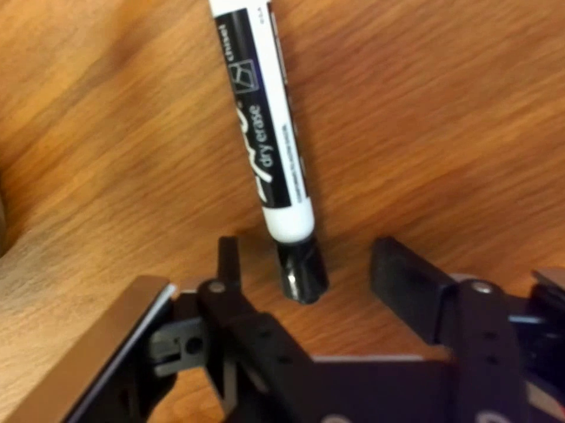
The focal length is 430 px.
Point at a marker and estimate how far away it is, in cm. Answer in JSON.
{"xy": [245, 19], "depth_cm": 13.4}
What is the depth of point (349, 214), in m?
0.17
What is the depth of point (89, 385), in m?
0.08
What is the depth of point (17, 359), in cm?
24.2
